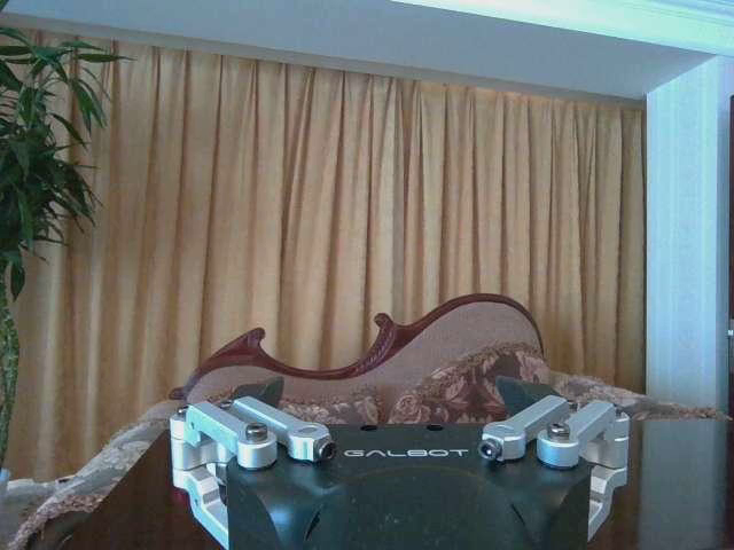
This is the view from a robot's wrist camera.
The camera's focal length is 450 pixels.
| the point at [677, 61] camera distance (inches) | 86.1 |
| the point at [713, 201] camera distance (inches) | 82.5 |
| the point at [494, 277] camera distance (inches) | 108.4 |
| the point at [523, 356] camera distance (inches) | 74.2 |
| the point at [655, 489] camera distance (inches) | 23.7 |
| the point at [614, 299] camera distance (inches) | 114.0 |
